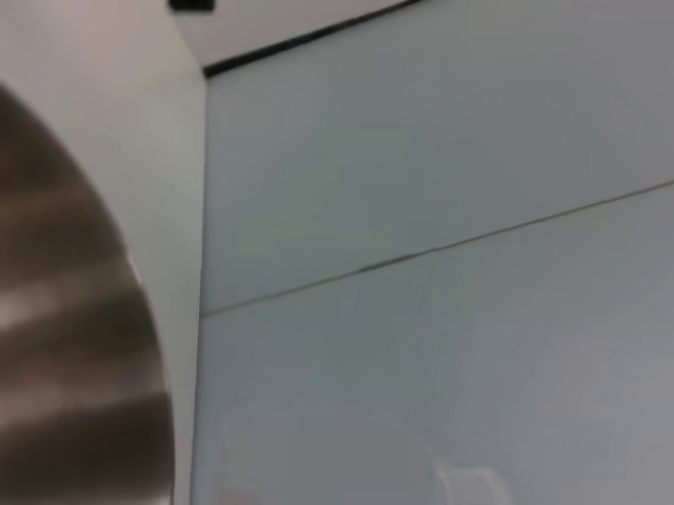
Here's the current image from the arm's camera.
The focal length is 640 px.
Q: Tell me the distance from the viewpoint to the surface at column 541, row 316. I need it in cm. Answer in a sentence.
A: In this image, the depth of the surface at column 541, row 316 is roughly 48 centimetres.
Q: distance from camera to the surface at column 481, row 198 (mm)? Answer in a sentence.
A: The surface at column 481, row 198 has a depth from the camera of 570 millimetres.
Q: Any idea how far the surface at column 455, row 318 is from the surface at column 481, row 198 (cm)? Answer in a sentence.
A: A string stretched from the surface at column 455, row 318 to the surface at column 481, row 198 would measure 13 centimetres.
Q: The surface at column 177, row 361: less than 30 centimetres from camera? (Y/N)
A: N
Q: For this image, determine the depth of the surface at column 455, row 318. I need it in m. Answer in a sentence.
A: The surface at column 455, row 318 is at a depth of 0.50 metres.
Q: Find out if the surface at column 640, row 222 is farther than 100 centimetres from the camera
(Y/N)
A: N
